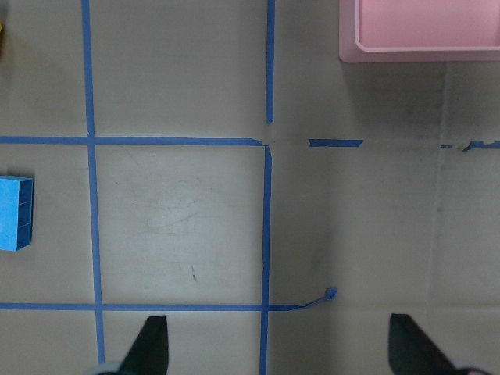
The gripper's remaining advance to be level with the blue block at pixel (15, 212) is 0.309 metres.
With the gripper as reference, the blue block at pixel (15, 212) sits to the left.
